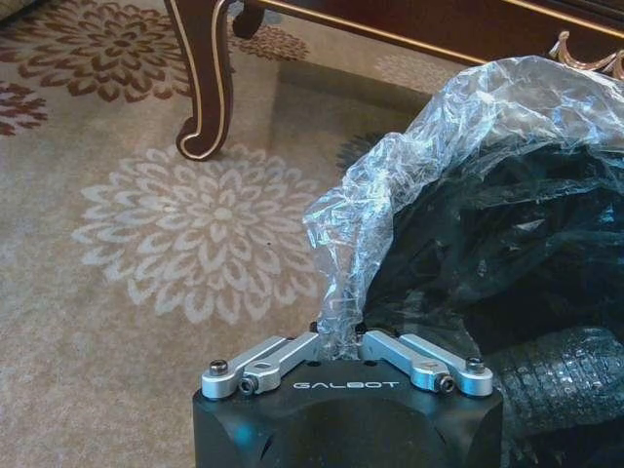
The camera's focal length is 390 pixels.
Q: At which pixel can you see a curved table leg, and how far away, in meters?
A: x=199, y=88, 0.675 m
